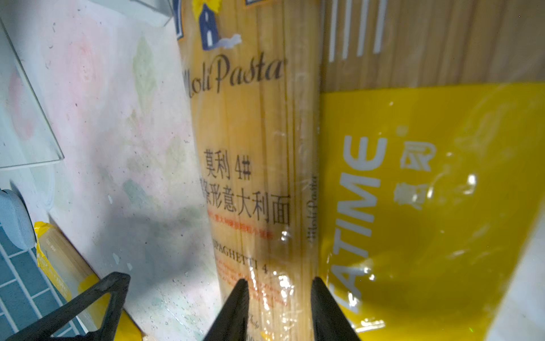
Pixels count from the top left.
The additional distance from the camera to the spot at pixel column 166, row 195, beyond the yellow PASTATIME packet at column 427, row 192, is 0.116 metres.
The distance between the lens and the blue-ended packet at column 259, row 176 is 0.085 metres.
The spot at pixel column 170, row 91 and the spot at pixel column 344, row 38 are 0.132 metres apart.
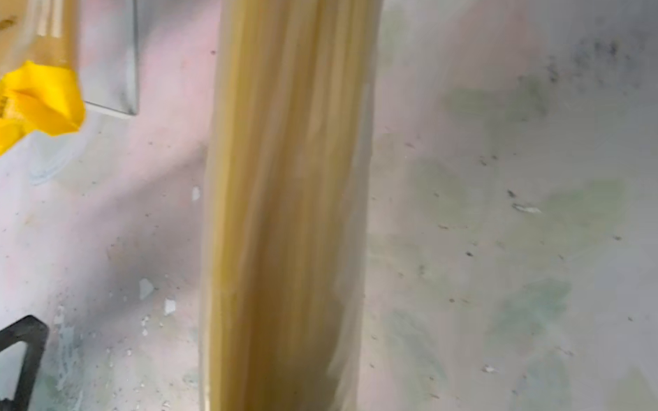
The distance between the lens and the spot at pixel column 421, row 144 is 0.301 metres.
The spot at pixel column 518, row 208 and the spot at pixel column 149, row 45 are 0.325 metres apart.
